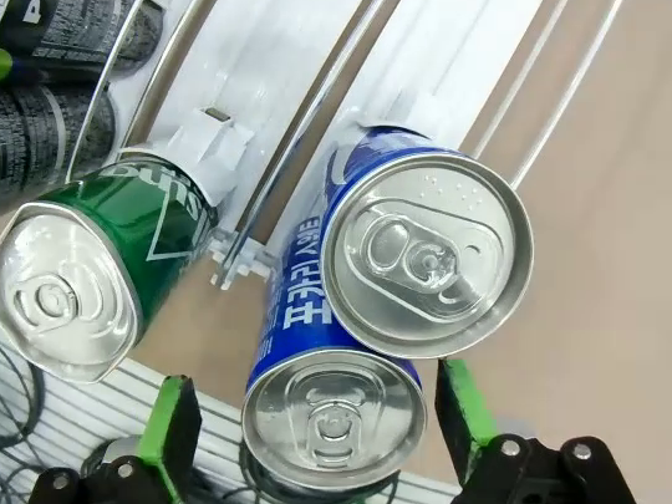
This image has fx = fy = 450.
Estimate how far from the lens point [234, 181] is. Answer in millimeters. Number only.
215
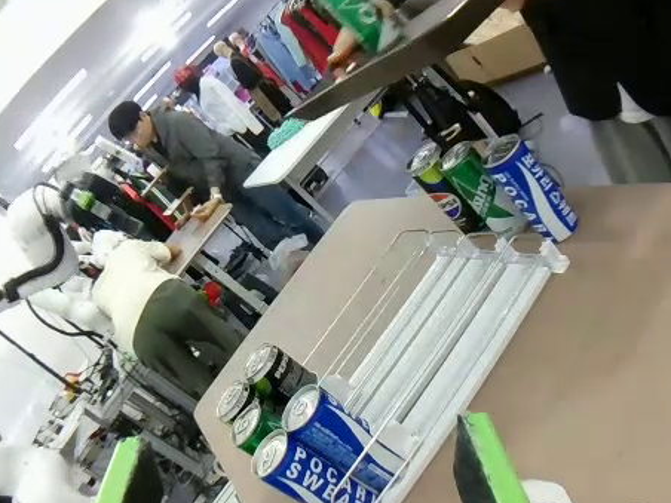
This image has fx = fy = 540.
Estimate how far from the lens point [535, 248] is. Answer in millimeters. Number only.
623
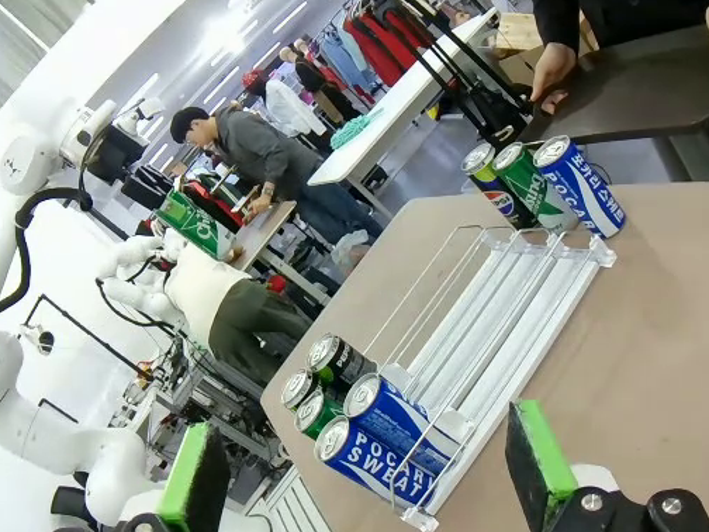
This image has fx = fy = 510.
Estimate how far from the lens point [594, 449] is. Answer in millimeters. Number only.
399
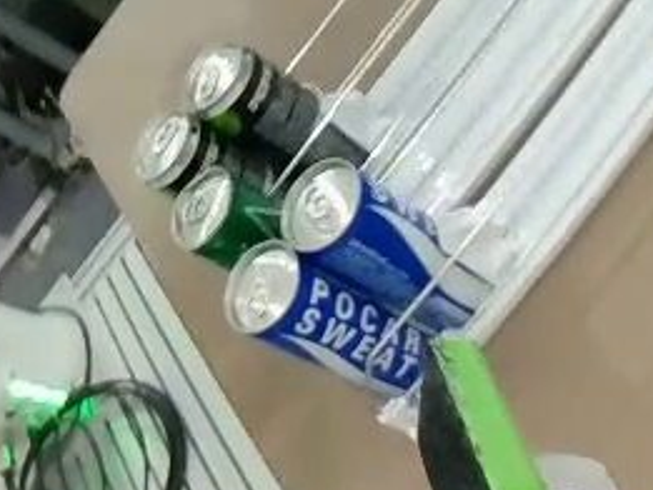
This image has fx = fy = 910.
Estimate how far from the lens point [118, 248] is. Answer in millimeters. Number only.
1103
